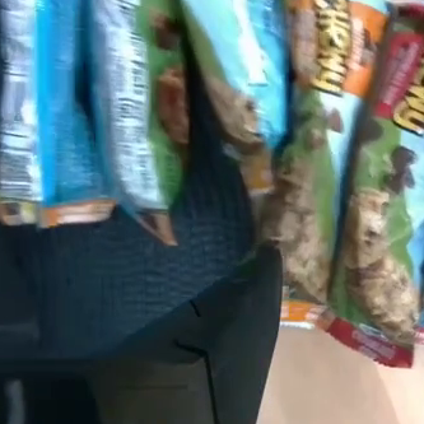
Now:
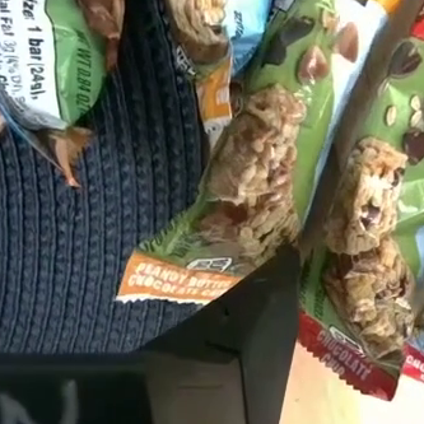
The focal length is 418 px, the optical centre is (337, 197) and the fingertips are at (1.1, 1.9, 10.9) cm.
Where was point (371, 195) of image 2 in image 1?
[368, 224]
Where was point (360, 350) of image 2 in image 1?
[383, 335]
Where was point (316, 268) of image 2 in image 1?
[342, 282]
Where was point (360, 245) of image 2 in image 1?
[368, 260]
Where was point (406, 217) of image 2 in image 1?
[396, 235]
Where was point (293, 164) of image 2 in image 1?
[315, 207]
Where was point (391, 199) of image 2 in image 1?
[383, 224]
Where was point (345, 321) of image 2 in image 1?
[369, 317]
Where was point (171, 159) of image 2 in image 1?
[225, 219]
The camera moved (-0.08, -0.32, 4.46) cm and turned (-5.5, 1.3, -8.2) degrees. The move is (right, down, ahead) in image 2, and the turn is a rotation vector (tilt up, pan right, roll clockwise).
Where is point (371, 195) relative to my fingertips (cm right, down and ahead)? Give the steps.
Match in image 1: (368, 224)
Lens distortion: small
Corrected for the turn = (368, 224) rotated by (5.5, -1.3, 8.2) degrees = (357, 187)
Parallax in x = 357 − 371 = -14 px
Pixels from centre = 357 − 337 = 20 px
Depth = (focal length × move right − pixels from centre × move ahead) / parallax = (418 × (-0.08) − 20 × 4.46) / (-14) = (-33.44 − 89.2) / (-14) = -122.64 / (-14) = 8.8 cm
Right of the camera = (x − centre x) × depth / focal length = (371 − 337) × 8.8 / 418 = 0.7 cm
Down from the camera = (y − centre y) × depth / focal length = (195 − 197) × 8.8 / 418 = 0.0 cm
Offset = (right, down, depth) − fingertips = (0.7, 0.0, 8.8) − (1.1, 1.9, 10.9) = (-0.4, -1.9, -2.1) cm
Would closing now pinch that exact spot? no
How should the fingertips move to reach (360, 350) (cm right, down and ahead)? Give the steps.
Match in image 1: (383, 335)
Lens distortion: small
Corrected for the turn = (383, 335) rotated by (5.5, -1.3, 8.2) degrees = (356, 296)
Parallax in y = 296 − 350 = -54 px
Pixels from centre = 296 − 197 = 99 px
Depth = (focal length × move down − pixels from centre × move ahead) / parallax = (418 × (-0.32) − 99 × 4.46) / (-54) = (-133.76 − 441.54) / (-54) = -575.3 / (-54) = 10.7 cm
Right of the camera = (x − centre x) × depth / focal length = (360 − 337) × 10.7 / 418 = 0.6 cm
Down from the camera = (y − centre y) × depth / focal length = (350 − 197) × 10.7 / 418 = 3.9 cm
Offset = (right, down, depth) − fingertips = (0.6, 3.9, 10.7) − (1.1, 1.9, 10.9) = (-0.5, 2.0, -0.2) cm
Would closing now pinch that exact spot? no
